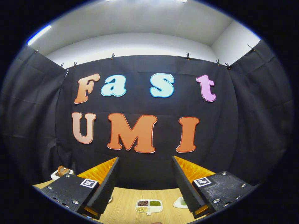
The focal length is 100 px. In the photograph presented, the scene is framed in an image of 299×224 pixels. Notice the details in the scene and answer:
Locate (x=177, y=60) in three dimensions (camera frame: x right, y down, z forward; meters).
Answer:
(0.253, -0.531, 0.787)

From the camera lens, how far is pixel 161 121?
694mm

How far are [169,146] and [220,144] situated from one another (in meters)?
0.442

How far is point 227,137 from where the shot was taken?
642 millimetres

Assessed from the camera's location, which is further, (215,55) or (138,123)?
(215,55)

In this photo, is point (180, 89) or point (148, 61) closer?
point (180, 89)

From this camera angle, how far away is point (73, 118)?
28.72 inches

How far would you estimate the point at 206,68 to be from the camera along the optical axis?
2.504 ft

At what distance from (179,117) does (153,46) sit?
0.935 meters

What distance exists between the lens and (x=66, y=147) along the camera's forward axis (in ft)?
2.254

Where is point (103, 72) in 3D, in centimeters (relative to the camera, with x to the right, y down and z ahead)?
(-41.3, -42.0, 79.7)

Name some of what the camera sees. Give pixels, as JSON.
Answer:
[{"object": "pale wooden table", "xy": [125, 205]}, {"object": "white dish", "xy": [178, 202]}]

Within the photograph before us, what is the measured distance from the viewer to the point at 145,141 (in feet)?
2.204

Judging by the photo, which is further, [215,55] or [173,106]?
[215,55]

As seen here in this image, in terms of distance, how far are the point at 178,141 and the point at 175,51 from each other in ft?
3.366

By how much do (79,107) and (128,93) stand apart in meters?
0.465

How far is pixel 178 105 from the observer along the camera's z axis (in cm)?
71.0

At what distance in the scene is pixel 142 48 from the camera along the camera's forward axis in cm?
92.2
